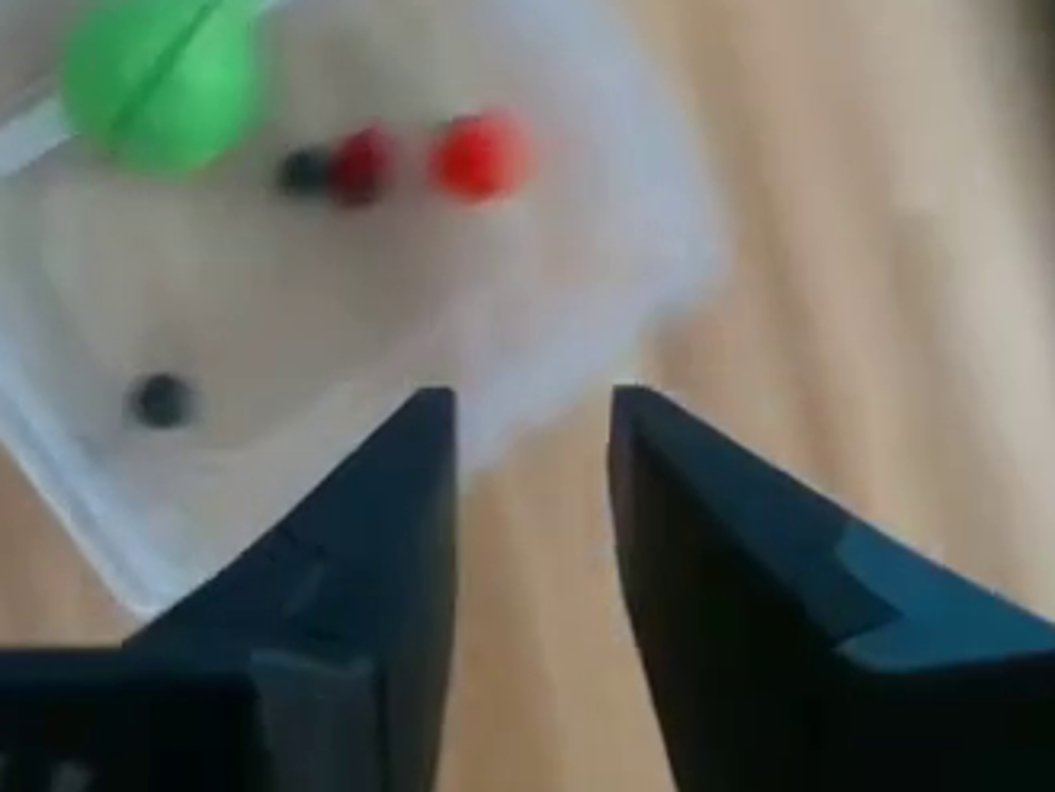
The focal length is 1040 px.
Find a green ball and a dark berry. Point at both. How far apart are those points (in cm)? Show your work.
Green ball: pixel (161, 72), depth ≈ 26.2 cm
Dark berry: pixel (161, 396), depth ≈ 29.1 cm
Offset across the image ≈ 8.6 cm
Depth offset = 29.1 - 26.2 = 2.9 cm
Straight-line distance = √(offset across the image² + depth offset²) = √(8.6² + 2.9²) = 9.1 cm
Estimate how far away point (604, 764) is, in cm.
32.0
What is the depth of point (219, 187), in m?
0.305
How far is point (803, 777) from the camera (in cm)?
6.2
